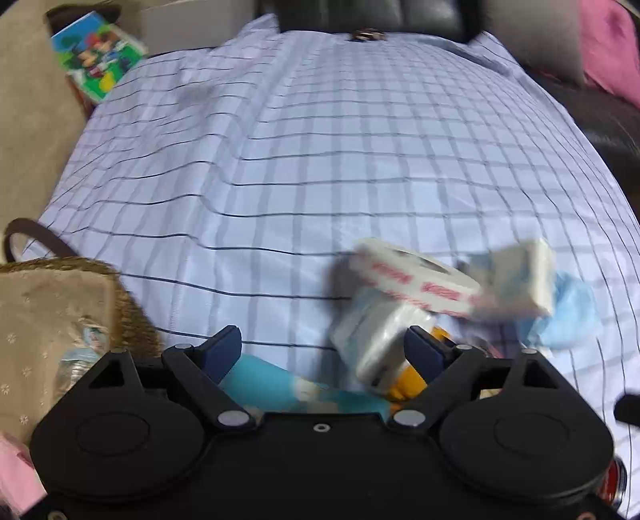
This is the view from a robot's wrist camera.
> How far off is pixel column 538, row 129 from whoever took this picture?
329 millimeters
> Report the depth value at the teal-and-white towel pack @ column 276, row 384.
162 millimeters
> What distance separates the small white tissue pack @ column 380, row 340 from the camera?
159 millimeters
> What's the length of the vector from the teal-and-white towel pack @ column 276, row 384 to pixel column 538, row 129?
471 millimeters
